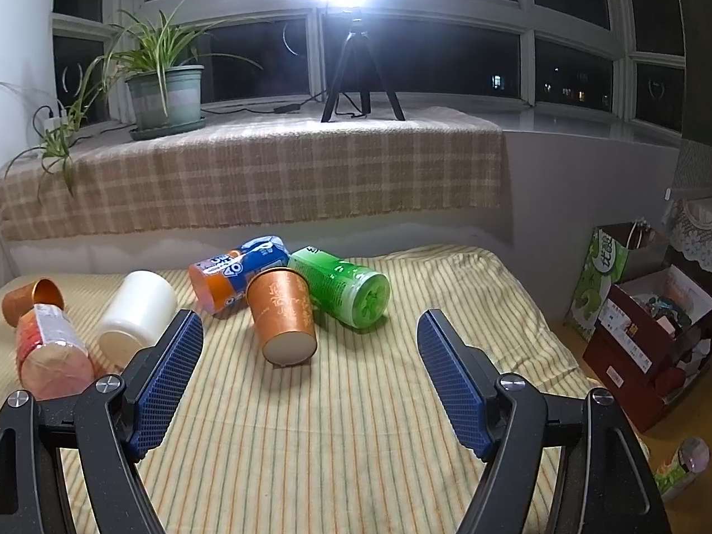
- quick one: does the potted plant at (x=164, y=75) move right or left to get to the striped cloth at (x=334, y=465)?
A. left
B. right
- B
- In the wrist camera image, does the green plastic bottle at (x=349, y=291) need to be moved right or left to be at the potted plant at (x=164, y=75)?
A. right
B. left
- B
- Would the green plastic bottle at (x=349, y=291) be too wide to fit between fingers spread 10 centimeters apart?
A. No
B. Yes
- A
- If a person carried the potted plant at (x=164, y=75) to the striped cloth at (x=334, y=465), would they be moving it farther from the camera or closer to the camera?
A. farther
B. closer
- B
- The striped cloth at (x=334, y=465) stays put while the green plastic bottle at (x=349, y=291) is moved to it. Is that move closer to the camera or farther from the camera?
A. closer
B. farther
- A
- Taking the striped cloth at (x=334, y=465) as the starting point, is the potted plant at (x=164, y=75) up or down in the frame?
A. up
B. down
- A
